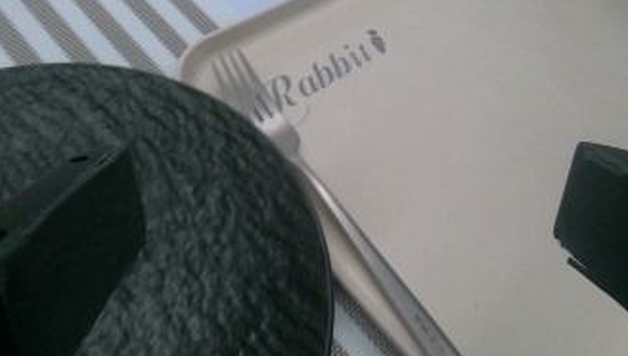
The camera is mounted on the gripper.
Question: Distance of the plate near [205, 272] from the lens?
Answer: 161mm

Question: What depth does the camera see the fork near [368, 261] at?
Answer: 184mm

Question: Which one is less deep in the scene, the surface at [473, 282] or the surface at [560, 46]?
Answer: the surface at [473, 282]

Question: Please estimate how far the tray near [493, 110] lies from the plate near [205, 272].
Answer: 185mm

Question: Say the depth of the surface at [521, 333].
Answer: 180mm

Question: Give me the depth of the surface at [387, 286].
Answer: 180mm

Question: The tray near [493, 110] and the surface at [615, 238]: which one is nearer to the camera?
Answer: the surface at [615, 238]

